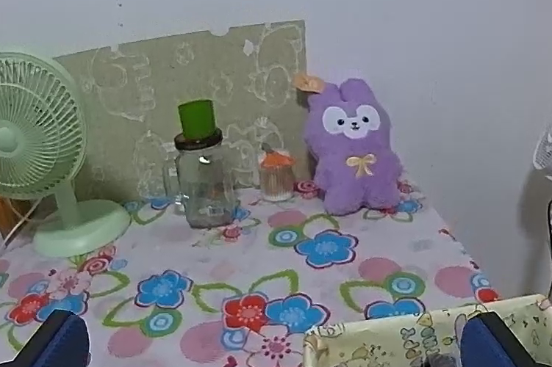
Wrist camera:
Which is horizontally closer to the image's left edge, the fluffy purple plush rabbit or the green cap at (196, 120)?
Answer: The green cap
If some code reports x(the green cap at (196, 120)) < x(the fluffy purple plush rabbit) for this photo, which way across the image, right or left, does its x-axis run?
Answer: Right
